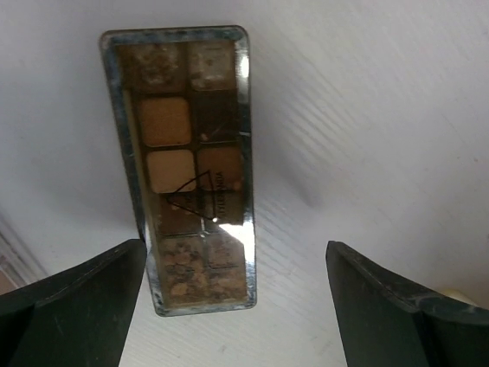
Ignore everything else; how wide is the long eyeshadow palette? -> 52 mm
depth of the long eyeshadow palette -> I'd estimate 144 mm.
